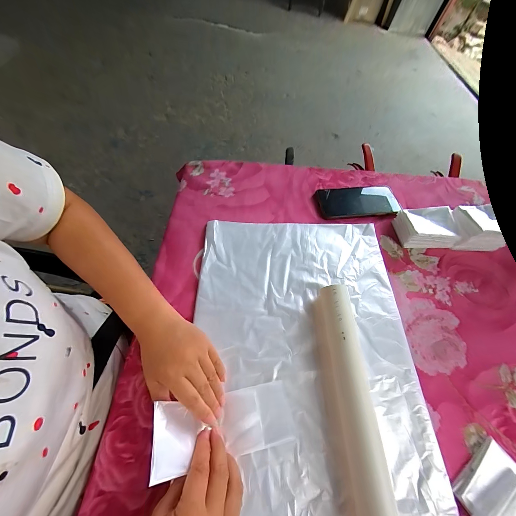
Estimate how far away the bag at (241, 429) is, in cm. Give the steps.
Edge pixels: (151, 451), (290, 407)
Physical span across the view ≈ 16.5 cm
Span in the image = √((290 - 151)² + (451 - 407)²) = 146 px
Focal length ≈ 230 px
Distance from the camera = focal length × physical span / span in the image = 230 × 16.5 / 146 = 26.0 cm
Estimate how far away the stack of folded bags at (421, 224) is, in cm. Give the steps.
Edge pixels: (394, 231), (455, 226)
Physical span across the view ≈ 11.3 cm
Span in the image = √((455 - 394)² + (231 - 226)²) = 61 px
Distance from the camera = focal length × physical span / span in the image = 230 × 11.3 / 61 = 42.6 cm
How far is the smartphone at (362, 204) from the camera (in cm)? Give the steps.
Edge pixels: (316, 205), (396, 200)
Physical span across the view ≈ 16.5 cm
Span in the image = √((396 - 316)² + (205 - 200)²) = 80 px
Distance from the camera = focal length × physical span / span in the image = 230 × 16.5 / 80 = 47.4 cm
